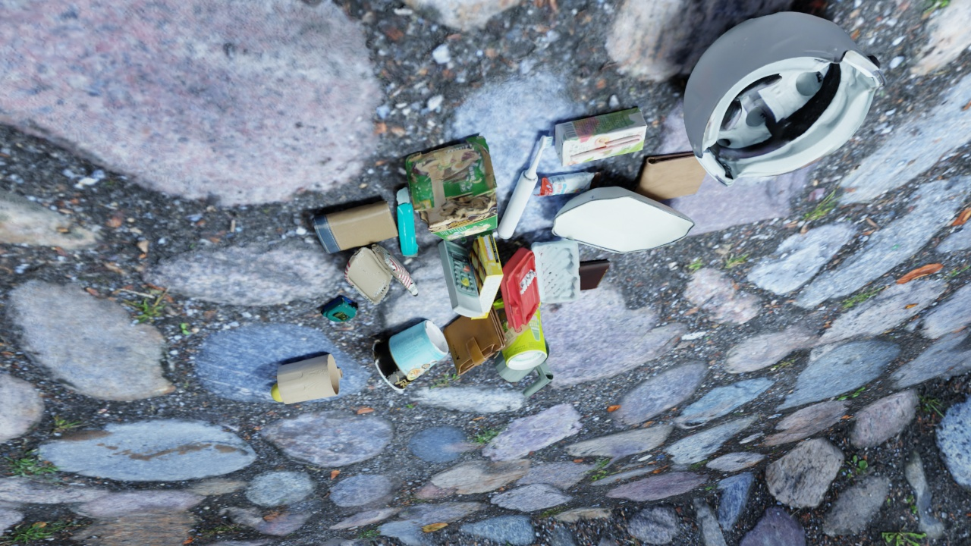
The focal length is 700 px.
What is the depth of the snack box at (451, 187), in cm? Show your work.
Endpoints: (441, 147), (464, 237)
True size ≈ 13.1 cm
Size in the image = √((464 - 441)² + (237 - 147)²) = 93 px
Distance from the camera = focal length × true size / size in the image = 700 × 13.1 / 93 = 98.6 cm
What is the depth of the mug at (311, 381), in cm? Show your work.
Endpoints: (276, 386), (341, 373)
True size ≈ 13.5 cm
Size in the image = √((341 - 276)² + (386 - 373)²) = 66 px
Distance from the camera = focal length × true size / size in the image = 700 × 13.5 / 66 = 143.2 cm
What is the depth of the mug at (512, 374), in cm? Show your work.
Endpoints: (502, 353), (544, 386)
True size ≈ 11.6 cm
Size in the image = √((544 - 502)² + (386 - 353)²) = 53 px
Distance from the camera = focal length × true size / size in the image = 700 × 11.6 / 53 = 153.2 cm
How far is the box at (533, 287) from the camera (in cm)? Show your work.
Endpoints: (519, 249), (519, 331)
True size ≈ 14.6 cm
Size in the image = 331 - 249 = 82 px
Distance from the camera = focal length × true size / size in the image = 700 × 14.6 / 82 = 124.6 cm
